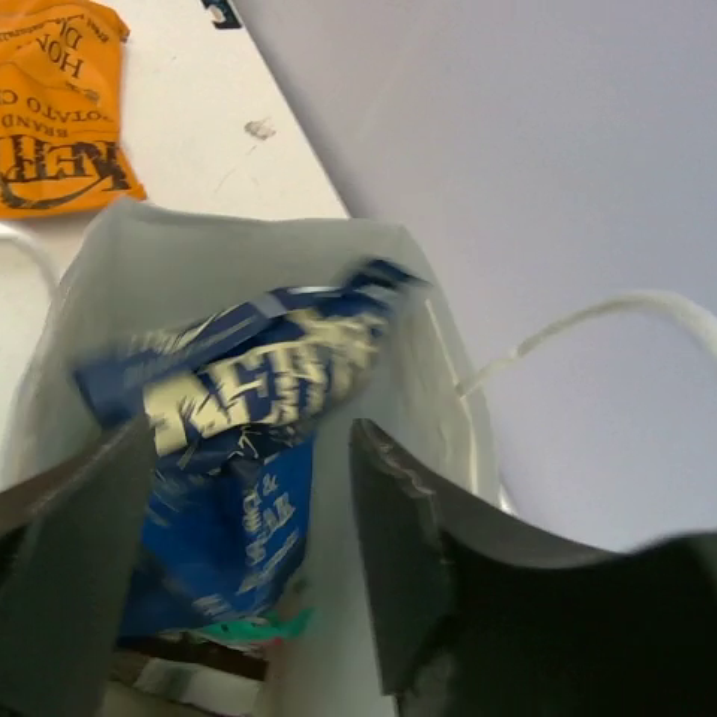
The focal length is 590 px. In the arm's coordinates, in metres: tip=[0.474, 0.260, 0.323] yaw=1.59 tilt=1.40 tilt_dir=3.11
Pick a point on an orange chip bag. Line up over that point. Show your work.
Orange chip bag: pixel (27, 112)
Where the gripper would land: (134, 591)
Gap right in the picture ~ -0.137 m
Gap up in the picture ~ 0.355 m
Picture right, in the arm's axes = (cos(yaw), sin(yaw)) = (cos(1.59), sin(1.59)) = (-0.019, 1.000)
Picture up, in the arm's axes = (-sin(yaw), cos(yaw)) = (-1.000, -0.019)
Move = gap right * picture right + gap up * picture up = -0.137 * (-0.019, 1.000) + 0.355 * (-1.000, -0.019) = (-0.352, -0.144) m
New position = tip + move = (0.474, 0.260) + (-0.352, -0.144) = (0.122, 0.116) m
Distance to move = sqrt((-0.352)**2 + (-0.144)**2) = 0.380 m
Lined up already (within 0.02 m)? 0.380 >= 0.02, so no
